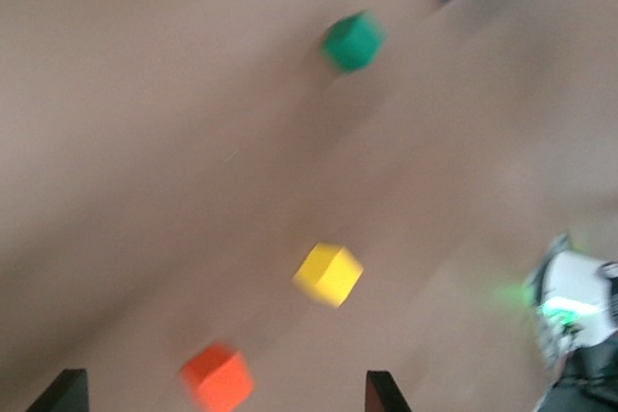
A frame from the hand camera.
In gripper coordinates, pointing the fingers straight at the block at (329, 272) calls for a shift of 96 millimetres to the right and 60 millimetres down.
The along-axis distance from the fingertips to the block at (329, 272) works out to 408 millimetres.
